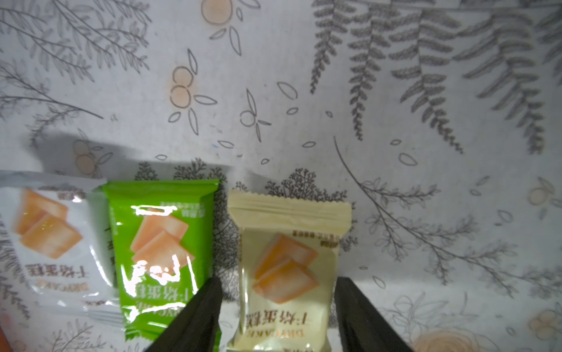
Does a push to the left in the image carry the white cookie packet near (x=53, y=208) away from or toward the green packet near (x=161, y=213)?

away from

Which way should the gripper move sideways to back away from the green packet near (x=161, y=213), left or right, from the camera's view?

right

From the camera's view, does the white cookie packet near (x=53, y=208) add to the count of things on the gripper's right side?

no

